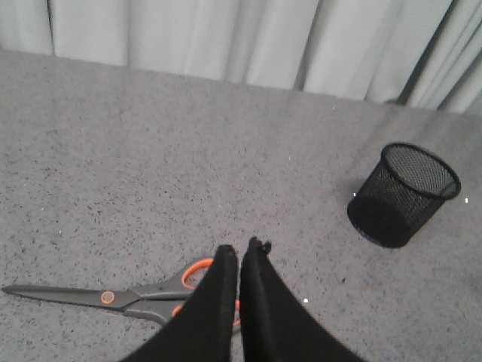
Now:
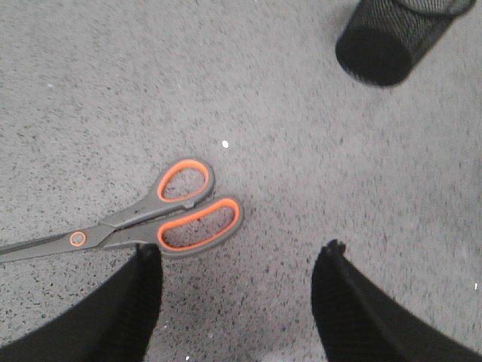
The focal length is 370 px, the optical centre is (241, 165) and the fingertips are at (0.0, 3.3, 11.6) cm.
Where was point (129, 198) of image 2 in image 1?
[156, 278]
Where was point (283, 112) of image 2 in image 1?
[297, 244]
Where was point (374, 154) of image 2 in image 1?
[371, 300]
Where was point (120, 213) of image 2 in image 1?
[147, 286]
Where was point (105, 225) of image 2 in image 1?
[132, 293]
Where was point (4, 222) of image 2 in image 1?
[54, 268]
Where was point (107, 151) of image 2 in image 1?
[150, 237]
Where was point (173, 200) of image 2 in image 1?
[192, 288]
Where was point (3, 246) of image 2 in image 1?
[46, 286]
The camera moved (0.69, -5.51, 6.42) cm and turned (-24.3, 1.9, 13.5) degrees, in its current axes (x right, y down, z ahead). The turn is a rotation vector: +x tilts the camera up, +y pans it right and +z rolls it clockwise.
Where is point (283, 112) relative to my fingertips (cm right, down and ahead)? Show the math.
Same point in image 1: (297, 244)
Lens distortion: small
Without the rotation = (297, 244) rotated by (24.3, -1.9, -13.5) degrees = (283, 72)
Disparity in y = 72 - 112 = -40 px
Pixels from centre = 72 - 165 = -93 px
Depth = (focal length · move down - pixels from centre · move ahead) / disparity = (370 · (-5.51) - (-93) · 6.42) / (-40) = (-2038.7 - (-597.06)) / (-40) = -1441.64 / (-40) = 36.0 cm
Right of the camera = (x - centre x) · depth / focal length = (283 - 241) · 36.0 / 370 = 4.1 cm
Down from the camera = (y - centre y) · depth / focal length = (112 - 165) · 36.0 / 370 = -5.2 cm
Offset = (right, down, depth) - fingertips = (4.1, -5.2, 36.0) - (0.0, 3.3, 11.6) = (4.1, -8.5, 24.4) cm
If I closed now, would that point be between the fingertips? no
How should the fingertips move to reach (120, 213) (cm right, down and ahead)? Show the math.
Same point in image 1: (147, 286)
Lens distortion: small
Without the rotation = (147, 286) rotated by (24.3, -1.9, -13.5) degrees = (151, 146)
Disparity in y = 146 - 213 = -67 px
Pixels from centre = 146 - 165 = -19 px
Depth = (focal length · move down - pixels from centre · move ahead) / disparity = (370 · (-5.51) - (-19) · 6.42) / (-67) = (-2038.7 - (-121.98)) / (-67) = -1916.72 / (-67) = 28.6 cm
Right of the camera = (x - centre x) · depth / focal length = (120 - 241) · 28.6 / 370 = -9.4 cm
Down from the camera = (y - centre y) · depth / focal length = (213 - 165) · 28.6 / 370 = 3.7 cm
Offset = (right, down, depth) - fingertips = (-9.4, 3.7, 28.6) - (0.0, 3.3, 11.6) = (-9.4, 0.4, 17.0) cm
If I closed now, would that point be between the fingertips? no
